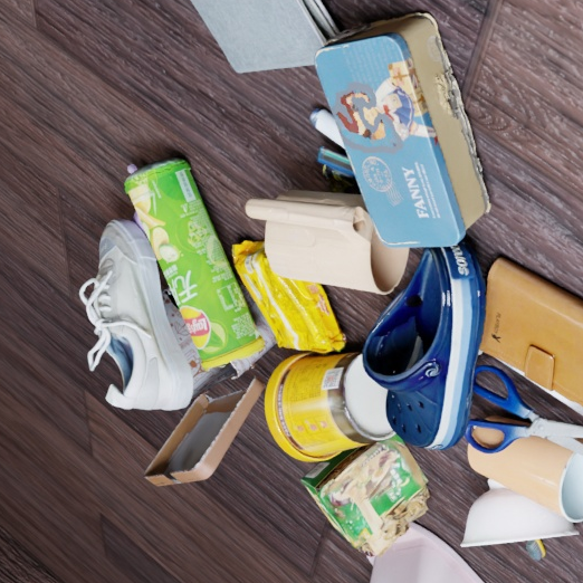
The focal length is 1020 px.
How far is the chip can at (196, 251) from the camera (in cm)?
107.7
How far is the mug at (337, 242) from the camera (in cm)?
88.0
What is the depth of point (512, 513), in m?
0.99
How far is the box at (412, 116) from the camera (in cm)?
79.1
